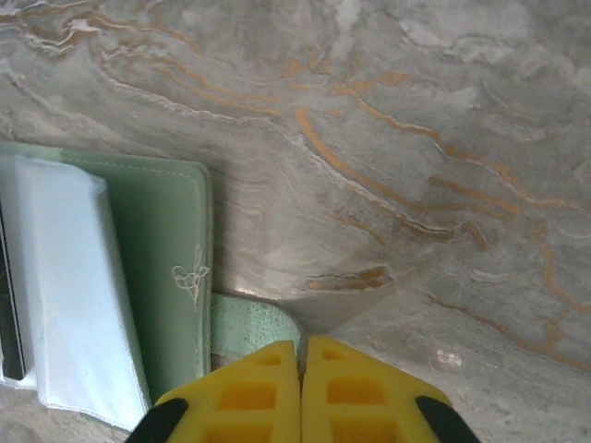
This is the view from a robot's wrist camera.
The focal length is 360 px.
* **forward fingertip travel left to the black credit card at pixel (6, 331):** 3.6 centimetres
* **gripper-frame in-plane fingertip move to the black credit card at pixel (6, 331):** left by 11.1 centimetres / down by 2.4 centimetres
